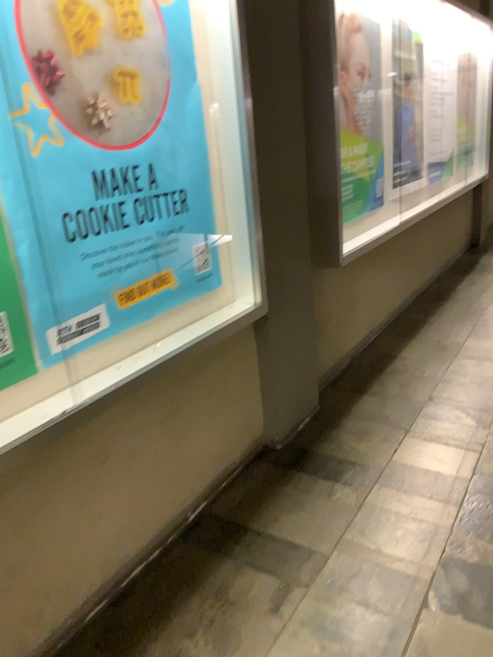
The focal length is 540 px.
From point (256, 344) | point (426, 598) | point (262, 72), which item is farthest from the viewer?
point (256, 344)

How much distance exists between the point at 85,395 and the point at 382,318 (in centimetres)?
292

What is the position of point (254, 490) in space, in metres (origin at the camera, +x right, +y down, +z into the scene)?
(0.04, 0.71, 2.30)

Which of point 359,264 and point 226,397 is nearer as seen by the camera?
point 226,397

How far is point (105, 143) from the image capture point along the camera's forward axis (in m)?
1.56

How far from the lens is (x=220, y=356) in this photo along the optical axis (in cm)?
225

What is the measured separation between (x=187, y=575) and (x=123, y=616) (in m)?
0.24

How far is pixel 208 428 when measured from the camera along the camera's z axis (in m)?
2.22

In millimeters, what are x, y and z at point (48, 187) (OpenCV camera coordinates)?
(-508, -347, 1407)

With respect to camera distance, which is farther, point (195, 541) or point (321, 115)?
point (321, 115)

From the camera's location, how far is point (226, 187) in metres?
2.02

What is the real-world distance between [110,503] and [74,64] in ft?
4.33

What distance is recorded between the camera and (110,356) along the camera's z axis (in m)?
1.68

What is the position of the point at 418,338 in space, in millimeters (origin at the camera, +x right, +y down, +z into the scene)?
(1187, 120, 3729)

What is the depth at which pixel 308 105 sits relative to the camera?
2.43 m

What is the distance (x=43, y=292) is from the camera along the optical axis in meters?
1.43

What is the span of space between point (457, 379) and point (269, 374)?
1210 mm

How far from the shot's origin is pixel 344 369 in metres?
3.35

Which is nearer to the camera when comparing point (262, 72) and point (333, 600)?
point (333, 600)

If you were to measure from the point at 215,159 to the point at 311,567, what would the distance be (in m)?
1.47

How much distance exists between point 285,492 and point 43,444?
111 centimetres

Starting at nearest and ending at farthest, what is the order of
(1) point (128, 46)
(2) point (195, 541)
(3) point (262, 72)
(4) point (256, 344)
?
(1) point (128, 46) < (2) point (195, 541) < (3) point (262, 72) < (4) point (256, 344)

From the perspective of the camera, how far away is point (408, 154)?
394 cm
